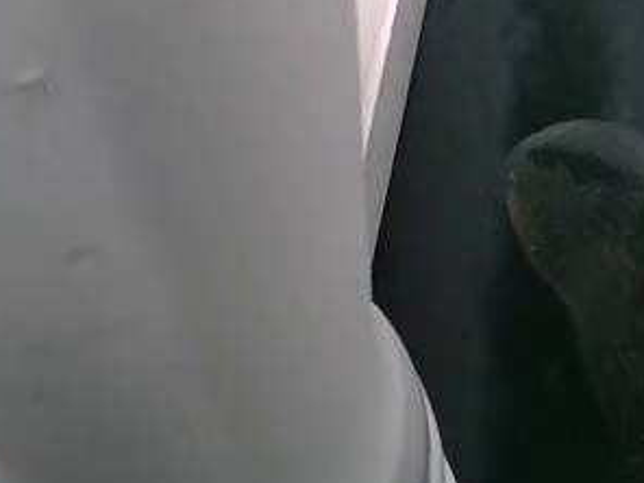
Tell me the distance between the camera and the leg at (55, 44). [mm] Number only. 56
Tell me the distance between the camera and the spot at pixel (540, 175). [mm] Number only. 99
Tell me the distance between the camera and the spot at pixel (281, 453). [mm] Number only. 68
Tell me the distance between the camera and the spot at pixel (33, 133). [mm] Number only. 59
